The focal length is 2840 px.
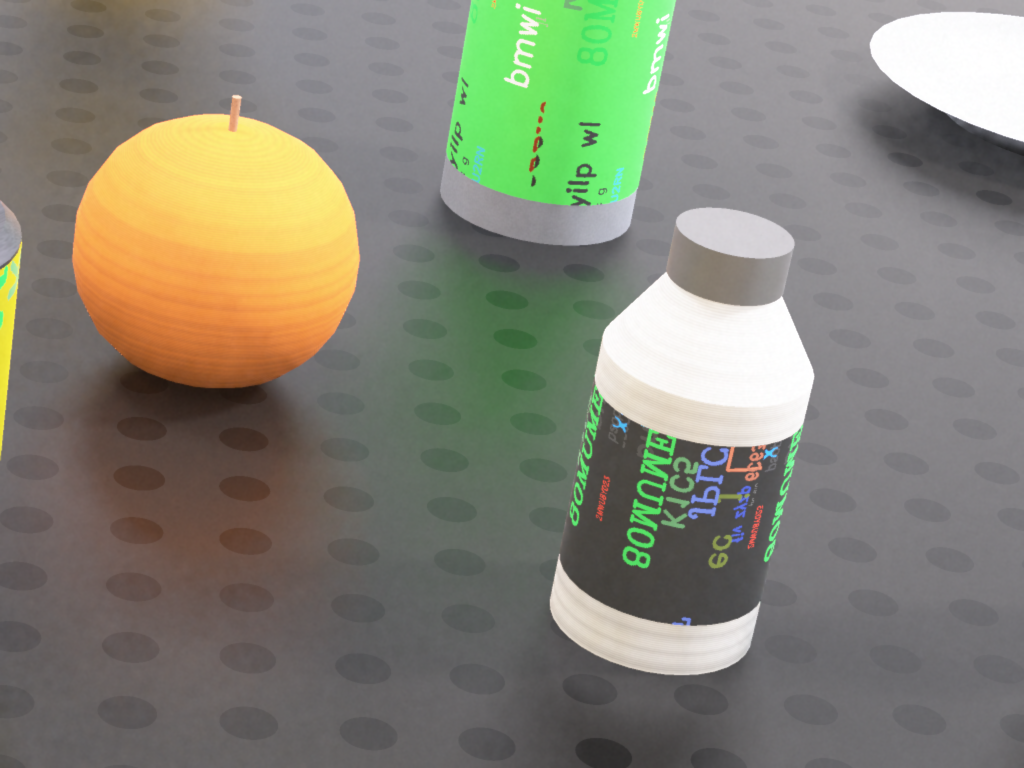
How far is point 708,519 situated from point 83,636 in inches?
6.21

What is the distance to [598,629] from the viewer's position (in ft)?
2.396

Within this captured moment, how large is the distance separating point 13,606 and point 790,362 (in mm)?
203

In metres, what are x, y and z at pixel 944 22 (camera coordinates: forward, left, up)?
(1.218, -0.186, 0.155)

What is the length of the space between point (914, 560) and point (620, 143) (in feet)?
0.712

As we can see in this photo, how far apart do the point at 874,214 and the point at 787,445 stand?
348mm

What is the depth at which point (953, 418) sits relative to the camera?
0.899 metres

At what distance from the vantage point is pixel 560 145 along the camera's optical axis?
954mm

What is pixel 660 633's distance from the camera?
72.5cm

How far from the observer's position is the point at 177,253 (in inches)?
30.90

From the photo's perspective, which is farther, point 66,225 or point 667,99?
point 667,99

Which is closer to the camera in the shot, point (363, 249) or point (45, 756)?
point (45, 756)

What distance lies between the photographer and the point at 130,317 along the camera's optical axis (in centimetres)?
79.6

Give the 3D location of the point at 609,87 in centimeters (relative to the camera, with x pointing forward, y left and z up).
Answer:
(94.8, -3.3, 9.9)

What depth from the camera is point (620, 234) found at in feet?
3.238

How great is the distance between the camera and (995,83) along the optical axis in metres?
1.194

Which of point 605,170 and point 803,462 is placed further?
point 605,170
